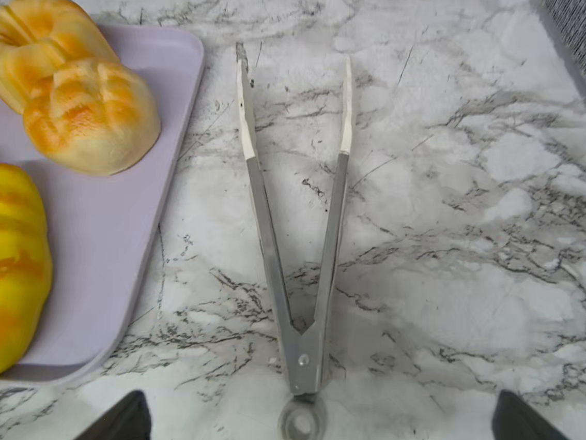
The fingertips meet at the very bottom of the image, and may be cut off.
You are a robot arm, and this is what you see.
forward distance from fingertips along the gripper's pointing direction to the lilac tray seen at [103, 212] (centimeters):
15.0
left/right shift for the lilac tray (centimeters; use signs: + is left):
14.7
